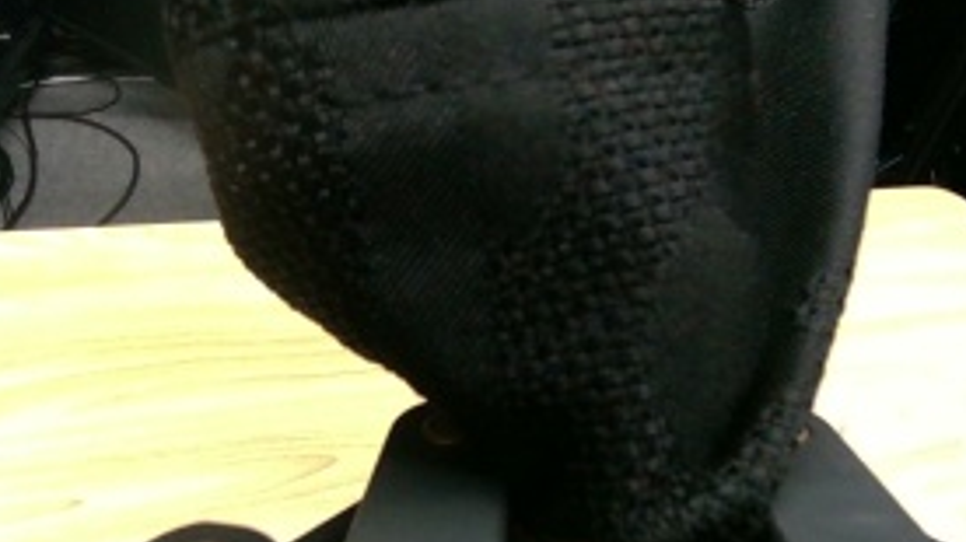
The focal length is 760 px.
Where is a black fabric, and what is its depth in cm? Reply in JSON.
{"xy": [526, 47], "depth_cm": 5.8}
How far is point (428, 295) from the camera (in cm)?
6.4
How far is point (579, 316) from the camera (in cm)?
6.3
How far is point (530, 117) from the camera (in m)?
0.059
